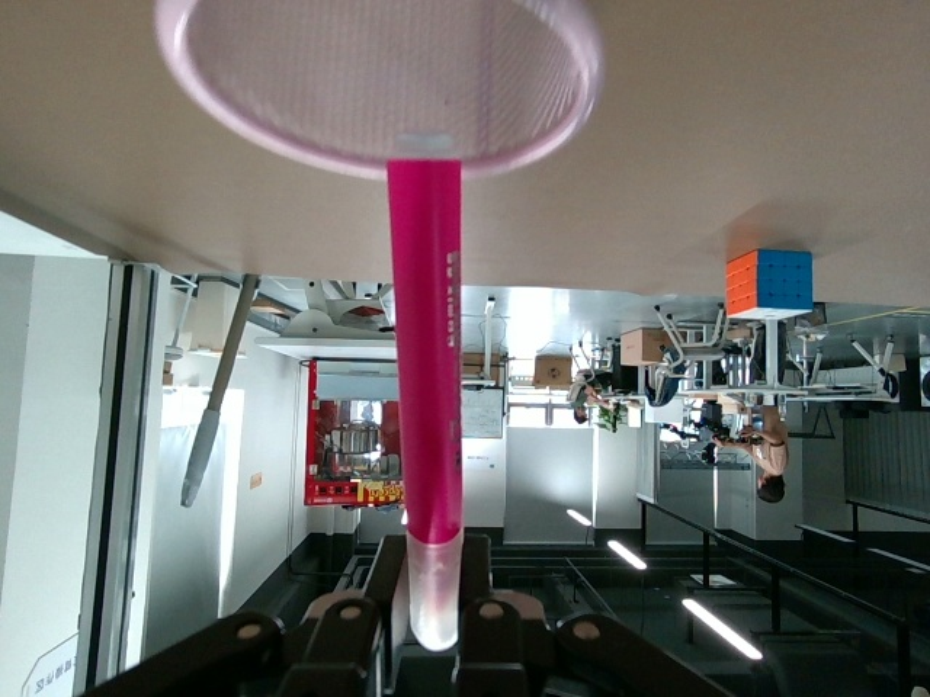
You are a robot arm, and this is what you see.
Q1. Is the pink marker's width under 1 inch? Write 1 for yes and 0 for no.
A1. 1

